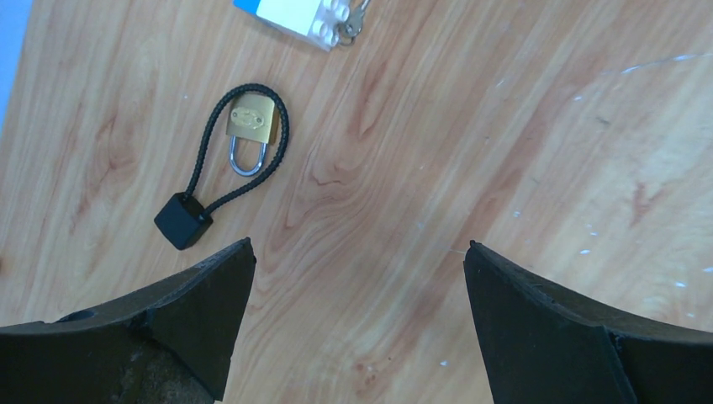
Along the viewing direction, how far away is pixel (591,250)? Tell me briefly.
Around 19.6cm.
Identify whichever of pixel (336,220) and pixel (171,161) lies farther from the camera. Tell me briefly.
It's pixel (171,161).
what is distance between pixel (31,132) and pixel (163,328)
Tell me briefly.
They're about 40.0cm apart.
What distance is there between pixel (591,250) and pixel (627,60)? Tell me briefly.
Approximately 10.0cm.
Depth of pixel (361,283) from the viewer? Tell me briefly.
Somewhere near 24.4cm.
Quick one: how much further out is pixel (627,60) than pixel (163,328)? Tell me briefly.
It's 10.3cm farther away.
How far from the camera would you say pixel (31,132) is? Tell me briefly.
It's 35.0cm away.
